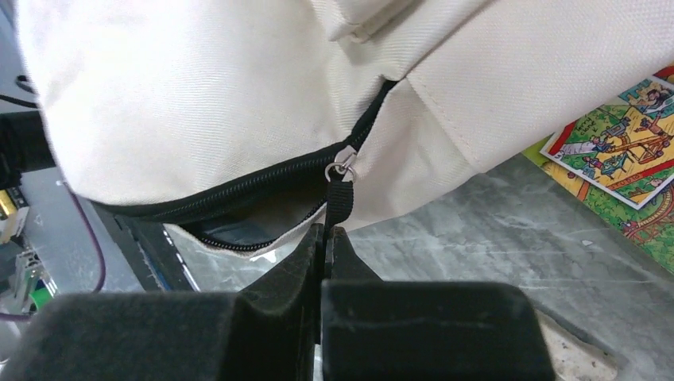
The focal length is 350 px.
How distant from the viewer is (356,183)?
13.4 cm

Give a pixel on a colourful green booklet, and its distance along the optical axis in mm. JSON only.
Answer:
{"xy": [628, 151], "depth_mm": 119}

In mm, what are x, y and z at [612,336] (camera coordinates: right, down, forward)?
(126, 69, 160)

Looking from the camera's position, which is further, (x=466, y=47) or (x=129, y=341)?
(x=466, y=47)

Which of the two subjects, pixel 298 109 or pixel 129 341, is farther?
pixel 298 109

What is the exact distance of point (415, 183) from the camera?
0.467 feet

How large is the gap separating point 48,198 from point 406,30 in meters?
0.656

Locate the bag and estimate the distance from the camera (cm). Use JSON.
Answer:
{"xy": [199, 87], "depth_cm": 15.4}

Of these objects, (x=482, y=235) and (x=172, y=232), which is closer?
(x=482, y=235)

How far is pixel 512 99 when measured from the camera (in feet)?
0.372

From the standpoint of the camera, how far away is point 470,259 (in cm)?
18.8

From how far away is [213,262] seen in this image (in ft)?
1.089

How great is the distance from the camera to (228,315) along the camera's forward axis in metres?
0.033

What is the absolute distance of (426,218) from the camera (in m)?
0.195

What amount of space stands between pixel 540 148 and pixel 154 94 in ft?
0.565

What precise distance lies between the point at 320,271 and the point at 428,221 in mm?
116

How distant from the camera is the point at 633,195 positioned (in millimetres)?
122

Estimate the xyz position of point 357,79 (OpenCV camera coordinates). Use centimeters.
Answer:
(0.6, -4.5, 14.3)

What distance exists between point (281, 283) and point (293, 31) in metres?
0.122
